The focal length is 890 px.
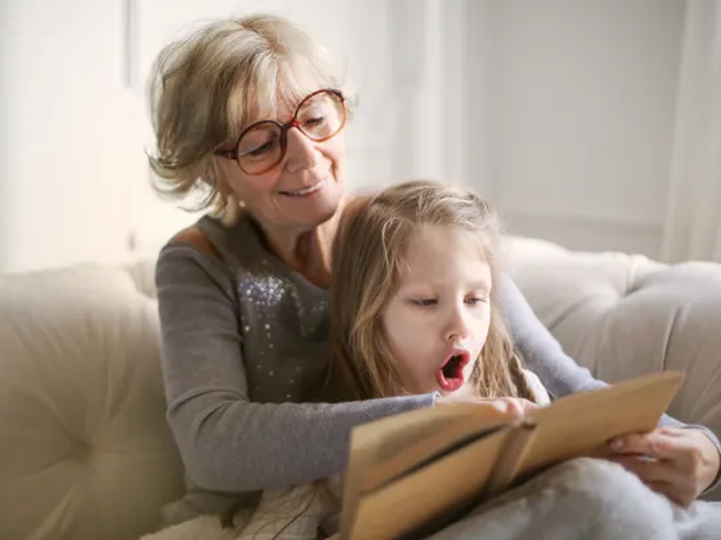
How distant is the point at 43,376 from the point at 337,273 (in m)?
0.47

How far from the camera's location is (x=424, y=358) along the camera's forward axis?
111 cm

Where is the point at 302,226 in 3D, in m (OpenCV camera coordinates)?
(-0.08, -0.06, 1.27)

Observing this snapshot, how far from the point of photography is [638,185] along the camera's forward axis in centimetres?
208

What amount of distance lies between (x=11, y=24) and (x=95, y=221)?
373 millimetres

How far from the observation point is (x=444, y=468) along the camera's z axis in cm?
82

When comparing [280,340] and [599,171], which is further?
[599,171]

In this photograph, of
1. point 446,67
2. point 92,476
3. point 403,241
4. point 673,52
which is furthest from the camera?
point 446,67

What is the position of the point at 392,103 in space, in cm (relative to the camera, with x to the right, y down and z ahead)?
(8, -43, 227)

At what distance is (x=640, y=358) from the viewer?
135 centimetres

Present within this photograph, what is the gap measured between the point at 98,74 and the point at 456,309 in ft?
2.94

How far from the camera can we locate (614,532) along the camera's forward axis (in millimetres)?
842

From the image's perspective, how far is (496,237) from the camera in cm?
121

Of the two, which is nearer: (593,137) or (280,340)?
(280,340)

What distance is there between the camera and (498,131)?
7.81ft

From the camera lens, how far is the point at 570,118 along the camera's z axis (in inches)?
86.6

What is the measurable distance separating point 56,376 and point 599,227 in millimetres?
1369

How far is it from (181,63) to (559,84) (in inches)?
48.6

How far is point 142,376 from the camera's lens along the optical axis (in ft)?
4.53

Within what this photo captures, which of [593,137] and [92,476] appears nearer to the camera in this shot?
[92,476]

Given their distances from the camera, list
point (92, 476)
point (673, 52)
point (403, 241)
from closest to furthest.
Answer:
point (403, 241)
point (92, 476)
point (673, 52)

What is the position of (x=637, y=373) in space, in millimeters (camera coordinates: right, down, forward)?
(421, 158, 1356)

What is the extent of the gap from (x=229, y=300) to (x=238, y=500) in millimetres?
299
